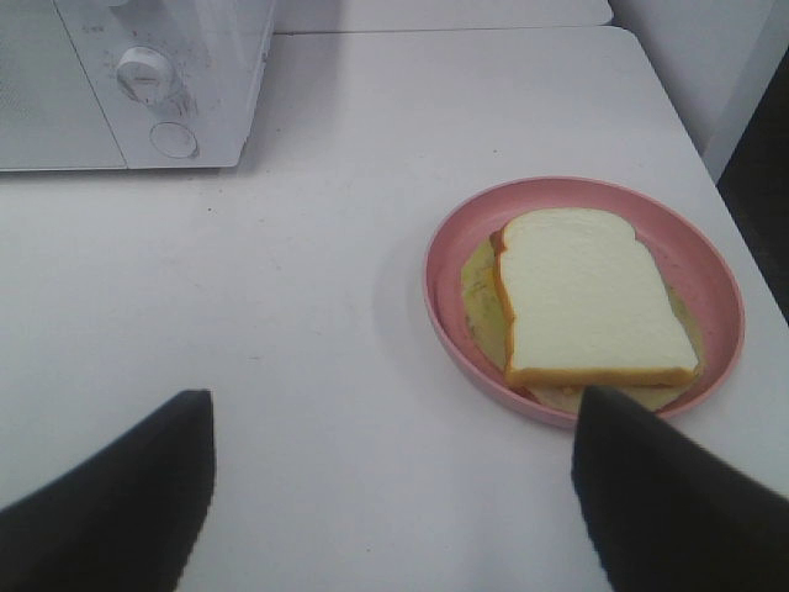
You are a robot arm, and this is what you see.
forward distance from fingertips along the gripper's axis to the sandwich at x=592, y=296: 252 millimetres
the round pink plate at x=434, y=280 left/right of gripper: Right
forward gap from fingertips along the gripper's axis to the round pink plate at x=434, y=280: 305 millimetres
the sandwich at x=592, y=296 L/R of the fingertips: Right
